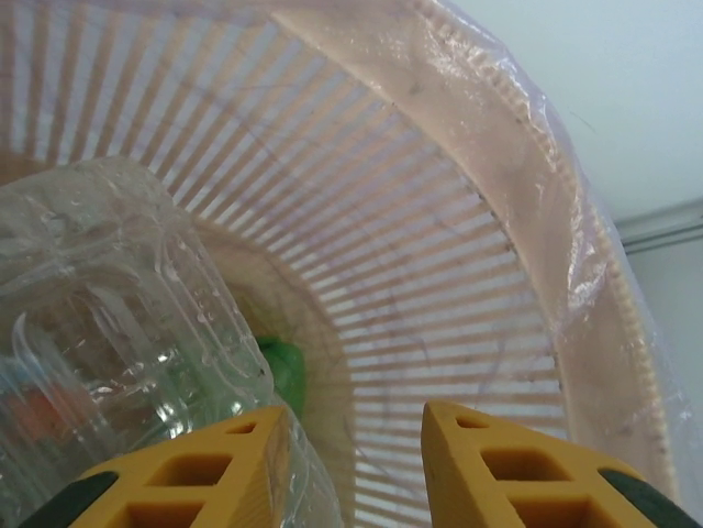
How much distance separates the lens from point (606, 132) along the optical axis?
25.02 inches

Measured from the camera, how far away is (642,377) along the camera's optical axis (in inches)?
3.93

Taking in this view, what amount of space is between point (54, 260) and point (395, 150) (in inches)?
4.04

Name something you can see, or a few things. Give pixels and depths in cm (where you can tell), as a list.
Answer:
- clear bottle [110, 319]
- latticed wall [461, 220]: 11.5 cm

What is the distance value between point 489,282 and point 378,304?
0.045 metres

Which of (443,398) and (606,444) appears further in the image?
(443,398)

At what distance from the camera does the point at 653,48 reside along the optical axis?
0.491 meters

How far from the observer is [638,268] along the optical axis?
942 millimetres

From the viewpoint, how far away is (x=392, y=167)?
0.362 ft

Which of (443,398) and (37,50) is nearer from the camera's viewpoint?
(37,50)

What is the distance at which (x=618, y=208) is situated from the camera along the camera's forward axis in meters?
0.864

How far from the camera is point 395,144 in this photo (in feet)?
0.336

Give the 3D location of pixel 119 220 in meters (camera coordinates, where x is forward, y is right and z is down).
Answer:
(0.125, -0.066, -0.013)

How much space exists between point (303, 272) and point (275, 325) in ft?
0.120

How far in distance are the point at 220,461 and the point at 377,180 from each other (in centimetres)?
7.7

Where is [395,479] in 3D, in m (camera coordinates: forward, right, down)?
(0.146, 0.017, 0.073)

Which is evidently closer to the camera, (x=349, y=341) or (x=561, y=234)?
(x=561, y=234)

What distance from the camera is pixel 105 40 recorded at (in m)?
0.083
